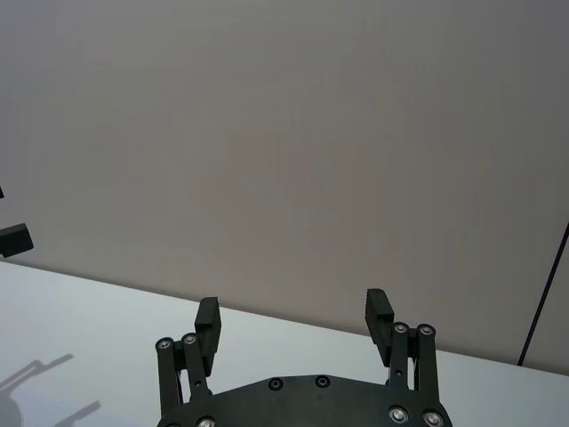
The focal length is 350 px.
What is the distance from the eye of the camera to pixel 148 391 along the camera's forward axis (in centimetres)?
36.2

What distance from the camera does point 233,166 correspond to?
16.65 inches

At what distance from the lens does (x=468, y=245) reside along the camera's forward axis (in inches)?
15.26

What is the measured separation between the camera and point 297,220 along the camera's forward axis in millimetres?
427

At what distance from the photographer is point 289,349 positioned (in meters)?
0.422

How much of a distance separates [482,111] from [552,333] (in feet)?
0.893

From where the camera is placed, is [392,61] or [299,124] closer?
[392,61]

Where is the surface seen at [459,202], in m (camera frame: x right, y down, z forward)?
(0.186, -0.012, 0.373)

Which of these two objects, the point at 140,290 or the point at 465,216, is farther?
the point at 140,290

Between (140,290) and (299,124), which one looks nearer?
(299,124)

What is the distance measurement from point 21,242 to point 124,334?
0.233 meters

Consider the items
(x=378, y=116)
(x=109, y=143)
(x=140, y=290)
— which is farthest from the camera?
(x=140, y=290)

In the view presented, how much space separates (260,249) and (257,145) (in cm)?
13.5

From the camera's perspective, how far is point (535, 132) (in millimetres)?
333

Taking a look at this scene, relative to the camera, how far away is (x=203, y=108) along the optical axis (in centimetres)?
40.6

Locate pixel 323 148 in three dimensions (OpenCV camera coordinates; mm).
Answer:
(41, -72, 388)

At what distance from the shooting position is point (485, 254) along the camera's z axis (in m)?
0.387

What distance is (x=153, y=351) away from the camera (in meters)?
0.410

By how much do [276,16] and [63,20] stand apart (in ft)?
0.860

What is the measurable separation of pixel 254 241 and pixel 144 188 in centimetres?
16.6

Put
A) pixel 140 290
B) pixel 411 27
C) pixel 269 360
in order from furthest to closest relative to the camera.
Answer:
pixel 140 290, pixel 269 360, pixel 411 27

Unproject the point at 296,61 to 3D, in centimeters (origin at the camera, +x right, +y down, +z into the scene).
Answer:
(1.1, -15.8, 36.3)

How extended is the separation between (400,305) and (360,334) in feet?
0.222
